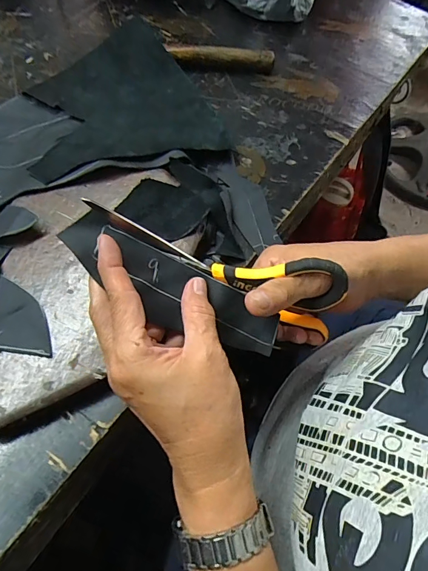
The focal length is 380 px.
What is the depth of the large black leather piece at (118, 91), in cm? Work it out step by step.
Edges: (29, 169), (227, 131)
Real size ≈ 21.9 cm
Apparent size = √((227 − 29)² + (169 − 131)²) = 202 px
Depth = focal length × real size ÷ apparent size = 380 × 21.9 ÷ 202 = 41.2 cm
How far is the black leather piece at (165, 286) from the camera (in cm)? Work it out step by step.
Edges: (68, 226), (270, 352)
Real size ≈ 16.5 cm
Apparent size = √((270 − 68)² + (352 − 226)²) = 238 px
Depth = focal length × real size ÷ apparent size = 380 × 16.5 ÷ 238 = 26.3 cm
